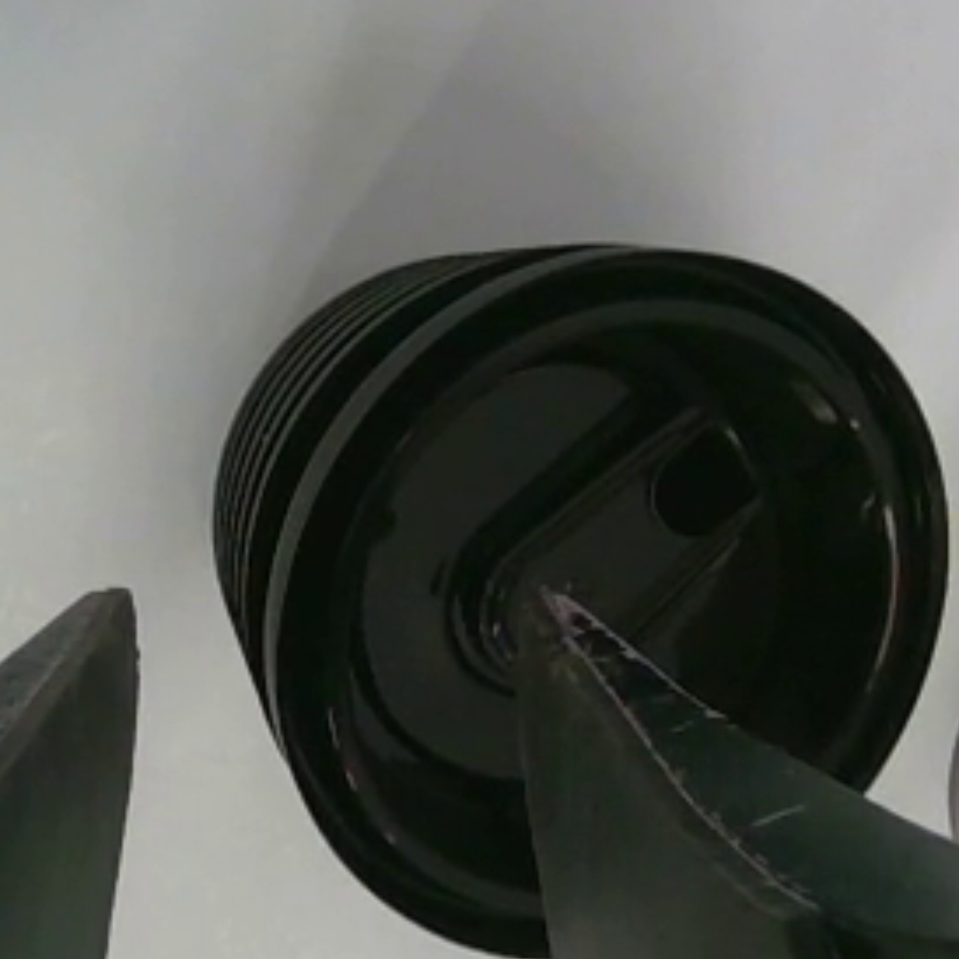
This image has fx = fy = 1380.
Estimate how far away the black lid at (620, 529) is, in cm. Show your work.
Physical size ≈ 8.6 cm
Edges: (272, 713), (901, 382)
Apparent size = √((901 − 272)² + (713 − 382)²) = 711 px
Distance = focal length × physical size / apparent size = 1380 × 8.6 / 711 = 16.7 cm
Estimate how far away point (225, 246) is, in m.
0.240
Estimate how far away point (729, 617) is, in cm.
18.8
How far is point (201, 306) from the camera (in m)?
0.241
